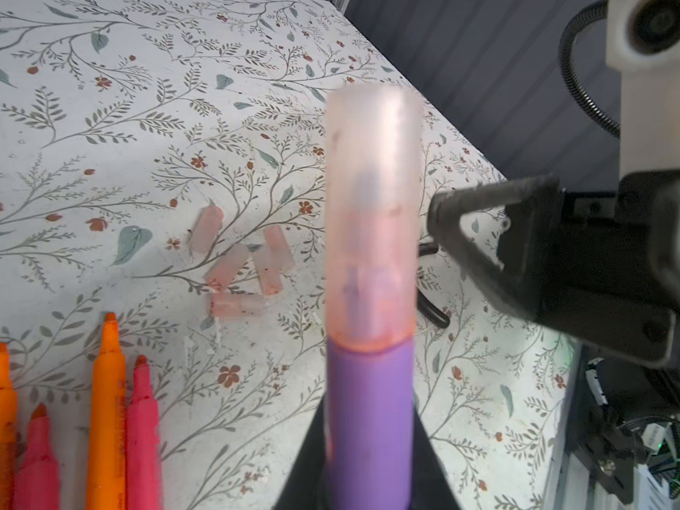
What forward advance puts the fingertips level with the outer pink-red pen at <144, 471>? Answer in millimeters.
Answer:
33 mm
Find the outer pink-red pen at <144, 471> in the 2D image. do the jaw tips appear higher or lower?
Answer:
higher
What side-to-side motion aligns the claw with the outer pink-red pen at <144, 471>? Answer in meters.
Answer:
0.109 m to the left
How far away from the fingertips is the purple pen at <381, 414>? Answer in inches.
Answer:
2.1 in
